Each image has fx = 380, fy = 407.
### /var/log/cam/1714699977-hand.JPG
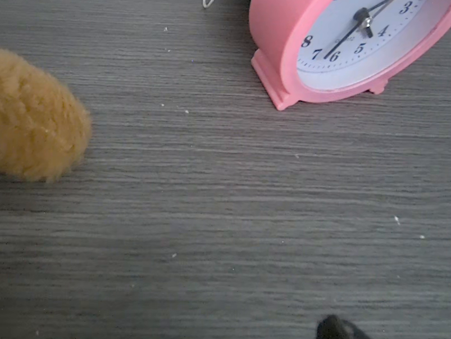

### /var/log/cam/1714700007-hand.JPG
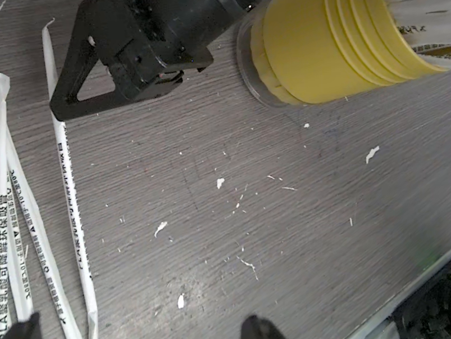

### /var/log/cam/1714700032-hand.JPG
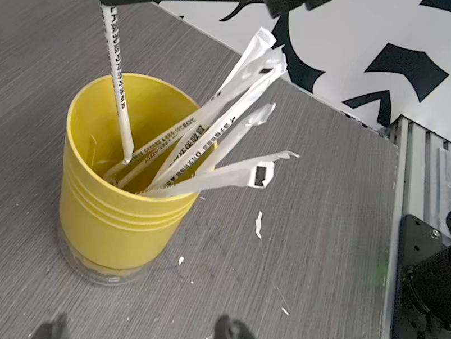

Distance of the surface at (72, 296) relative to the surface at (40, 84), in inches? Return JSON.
{"answer_in": 10.6}
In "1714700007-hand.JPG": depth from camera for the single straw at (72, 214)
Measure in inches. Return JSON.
{"answer_in": 10.9}
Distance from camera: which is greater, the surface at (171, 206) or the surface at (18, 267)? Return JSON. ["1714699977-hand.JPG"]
{"answer": "surface at (171, 206)"}
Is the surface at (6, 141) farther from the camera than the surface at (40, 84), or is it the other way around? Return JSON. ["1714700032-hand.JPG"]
{"answer": "surface at (40, 84)"}
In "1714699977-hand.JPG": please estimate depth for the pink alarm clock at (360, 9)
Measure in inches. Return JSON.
{"answer_in": 7.9}
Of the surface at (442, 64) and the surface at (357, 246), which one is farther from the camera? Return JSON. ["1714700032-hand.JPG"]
{"answer": "surface at (442, 64)"}
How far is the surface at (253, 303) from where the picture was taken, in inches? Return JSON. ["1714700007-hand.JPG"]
{"answer_in": 15.0}
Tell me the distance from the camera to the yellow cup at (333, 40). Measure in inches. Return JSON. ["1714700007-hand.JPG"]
{"answer_in": 12.2}
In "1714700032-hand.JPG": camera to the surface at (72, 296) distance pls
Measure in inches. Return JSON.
{"answer_in": 13.2}
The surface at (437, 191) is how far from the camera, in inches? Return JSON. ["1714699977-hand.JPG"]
{"answer_in": 9.2}
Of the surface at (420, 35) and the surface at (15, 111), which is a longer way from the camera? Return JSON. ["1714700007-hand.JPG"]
{"answer": "surface at (420, 35)"}
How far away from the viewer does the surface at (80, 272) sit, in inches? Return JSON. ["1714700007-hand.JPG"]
{"answer_in": 10.9}
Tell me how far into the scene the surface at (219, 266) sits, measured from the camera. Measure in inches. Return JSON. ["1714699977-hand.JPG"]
{"answer_in": 6.9}
